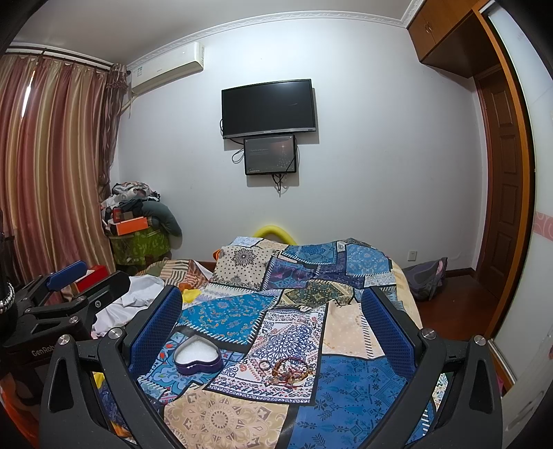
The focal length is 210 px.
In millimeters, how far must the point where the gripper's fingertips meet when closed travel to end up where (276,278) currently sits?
743

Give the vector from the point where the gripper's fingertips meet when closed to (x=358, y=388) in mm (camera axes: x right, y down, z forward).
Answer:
(139, 216, 116)

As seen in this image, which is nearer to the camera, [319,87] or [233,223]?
[319,87]

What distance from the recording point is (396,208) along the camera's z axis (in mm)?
1504

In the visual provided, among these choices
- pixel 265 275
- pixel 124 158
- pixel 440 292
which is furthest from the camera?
pixel 124 158

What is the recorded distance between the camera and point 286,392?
25.5 cm

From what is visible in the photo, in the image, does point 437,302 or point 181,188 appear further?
point 181,188

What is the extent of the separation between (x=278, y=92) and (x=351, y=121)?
0.602m

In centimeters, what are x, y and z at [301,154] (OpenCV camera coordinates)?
(24.2, -56.4, 155.6)

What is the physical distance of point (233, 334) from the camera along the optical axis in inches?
18.49

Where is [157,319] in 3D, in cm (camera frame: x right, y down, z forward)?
(-5.1, 4.1, 8.1)

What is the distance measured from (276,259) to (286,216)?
0.832 metres

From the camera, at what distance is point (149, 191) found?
5.501 feet

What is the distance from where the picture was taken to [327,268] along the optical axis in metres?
0.873

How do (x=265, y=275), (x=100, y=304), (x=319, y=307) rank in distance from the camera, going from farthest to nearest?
1. (x=265, y=275)
2. (x=319, y=307)
3. (x=100, y=304)

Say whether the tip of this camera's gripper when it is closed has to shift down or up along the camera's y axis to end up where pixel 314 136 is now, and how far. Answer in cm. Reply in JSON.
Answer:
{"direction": "up", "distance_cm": 73.7}

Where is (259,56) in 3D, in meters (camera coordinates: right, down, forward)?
(-0.090, -1.477, 1.395)

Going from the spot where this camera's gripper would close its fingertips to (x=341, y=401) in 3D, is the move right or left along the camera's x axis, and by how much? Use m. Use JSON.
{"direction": "right", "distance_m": 0.102}

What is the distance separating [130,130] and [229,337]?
7.719 feet

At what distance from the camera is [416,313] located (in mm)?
538

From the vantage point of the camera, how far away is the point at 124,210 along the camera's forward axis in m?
1.479

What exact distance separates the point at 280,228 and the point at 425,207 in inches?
50.00

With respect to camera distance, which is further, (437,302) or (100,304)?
(437,302)

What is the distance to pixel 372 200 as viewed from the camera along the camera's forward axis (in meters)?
1.532

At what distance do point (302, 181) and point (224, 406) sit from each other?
60.93 inches

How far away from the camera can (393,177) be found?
1.449 m

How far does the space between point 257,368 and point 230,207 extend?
1.540 meters
